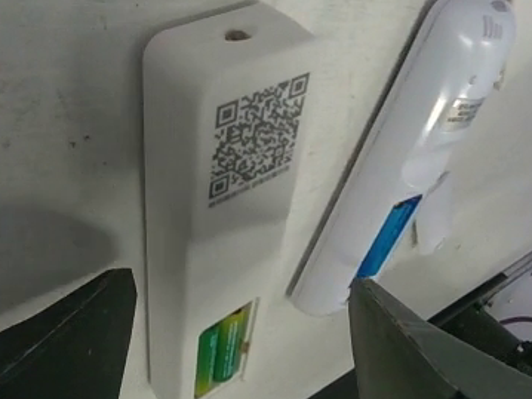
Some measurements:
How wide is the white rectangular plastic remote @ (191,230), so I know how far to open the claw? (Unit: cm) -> 3.8
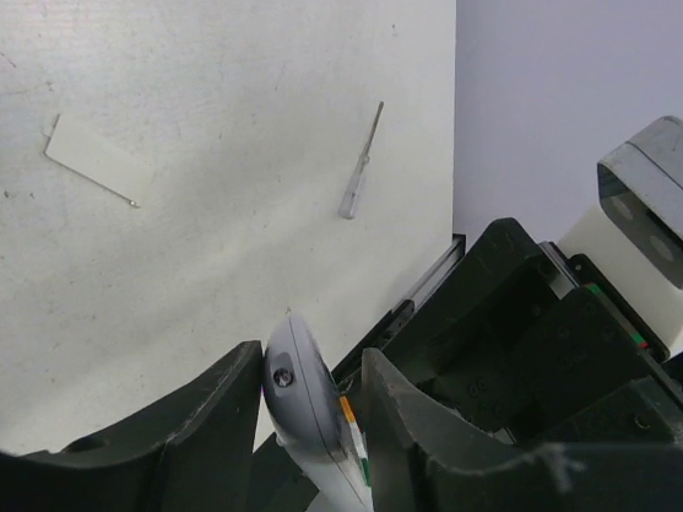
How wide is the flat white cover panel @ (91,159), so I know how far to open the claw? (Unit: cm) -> 2.3
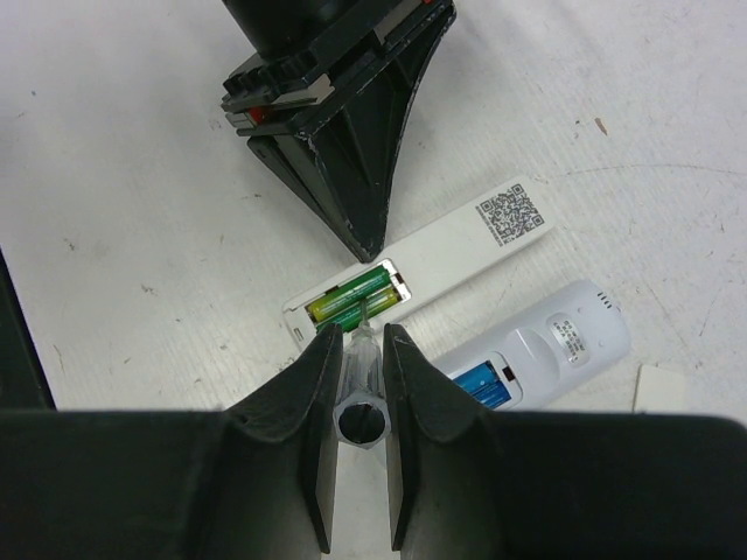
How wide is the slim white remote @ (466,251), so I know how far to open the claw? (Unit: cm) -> 3.5
